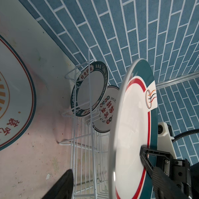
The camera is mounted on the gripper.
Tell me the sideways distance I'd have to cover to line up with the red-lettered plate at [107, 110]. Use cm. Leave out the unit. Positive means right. -1.8
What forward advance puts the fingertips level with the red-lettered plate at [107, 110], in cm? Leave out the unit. 38.1
